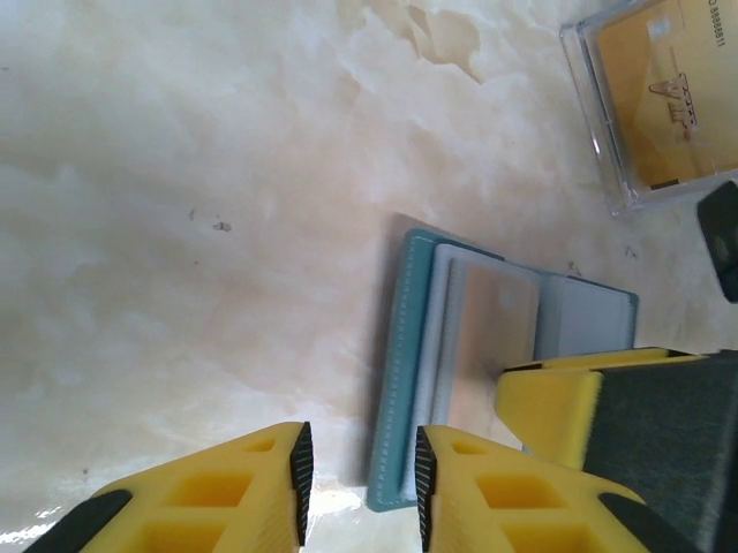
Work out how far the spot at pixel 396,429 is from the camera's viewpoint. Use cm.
I'd say 16.4 centimetres.
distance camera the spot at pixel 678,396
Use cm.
Looks like 12.0 centimetres.
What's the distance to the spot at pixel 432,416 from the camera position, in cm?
It's 16.8 centimetres away.
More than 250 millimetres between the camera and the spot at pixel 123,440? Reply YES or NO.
NO
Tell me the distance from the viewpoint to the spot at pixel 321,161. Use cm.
Its depth is about 16.4 centimetres.
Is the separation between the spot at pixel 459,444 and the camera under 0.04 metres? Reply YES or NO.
NO
